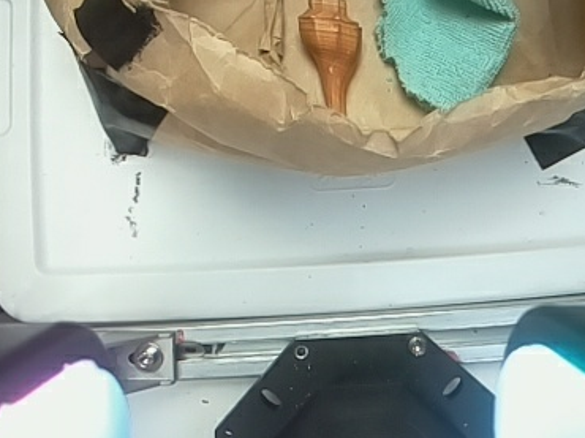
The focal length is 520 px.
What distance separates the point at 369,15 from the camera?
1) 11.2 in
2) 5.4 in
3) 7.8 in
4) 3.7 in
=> 1
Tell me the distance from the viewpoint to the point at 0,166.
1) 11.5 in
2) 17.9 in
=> 1
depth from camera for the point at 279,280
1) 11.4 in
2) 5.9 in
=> 1
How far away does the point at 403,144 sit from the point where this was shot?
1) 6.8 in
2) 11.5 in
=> 1
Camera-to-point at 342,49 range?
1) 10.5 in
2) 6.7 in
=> 1
